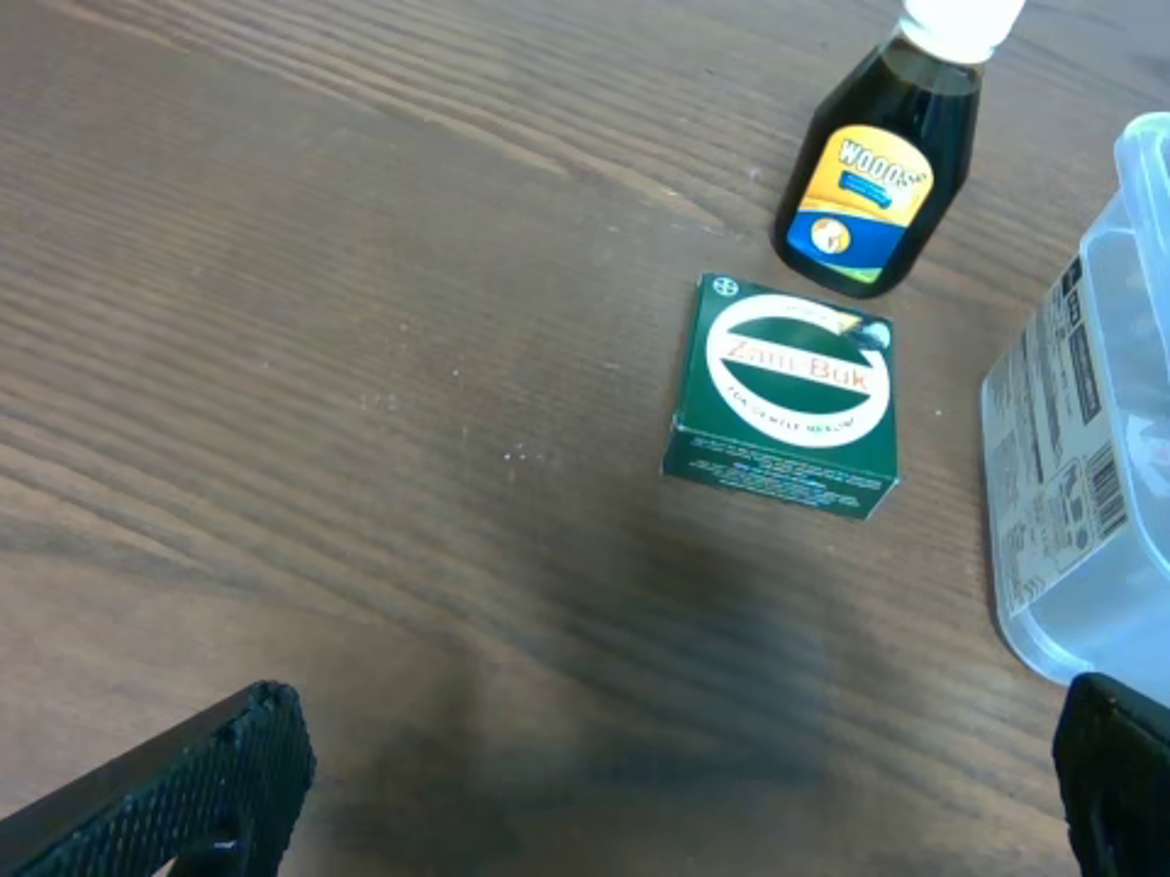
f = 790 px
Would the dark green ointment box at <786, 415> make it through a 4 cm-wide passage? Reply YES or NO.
NO
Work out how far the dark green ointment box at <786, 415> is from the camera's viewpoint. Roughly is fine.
22 cm
